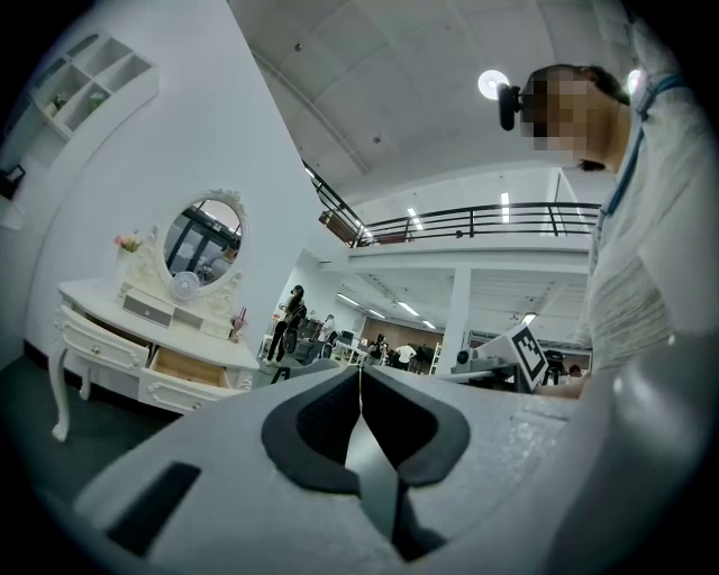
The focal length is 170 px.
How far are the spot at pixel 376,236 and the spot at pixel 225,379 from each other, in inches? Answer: About 146.0 inches.
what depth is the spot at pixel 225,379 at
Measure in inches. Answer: 22.2 inches, roughly.
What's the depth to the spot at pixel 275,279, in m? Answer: That's 1.209 meters.
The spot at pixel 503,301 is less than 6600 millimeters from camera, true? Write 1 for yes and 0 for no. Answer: 1
